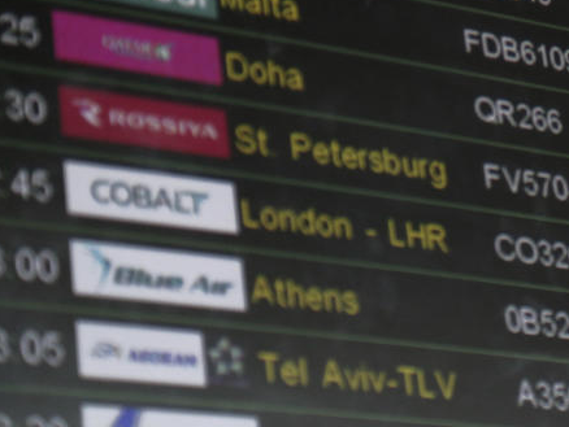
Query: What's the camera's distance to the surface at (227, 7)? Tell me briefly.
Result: 1.66 metres or so.
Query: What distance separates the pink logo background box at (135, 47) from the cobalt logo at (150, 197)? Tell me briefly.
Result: Best guess: 0.09 metres.
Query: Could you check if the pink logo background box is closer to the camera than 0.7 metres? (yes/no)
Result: No.
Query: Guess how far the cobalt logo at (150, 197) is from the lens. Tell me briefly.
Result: About 1.58 metres.
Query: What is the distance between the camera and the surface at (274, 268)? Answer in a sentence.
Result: That's 1.60 metres.
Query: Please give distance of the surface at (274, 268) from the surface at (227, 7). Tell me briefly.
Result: Roughly 0.16 metres in a straight line.
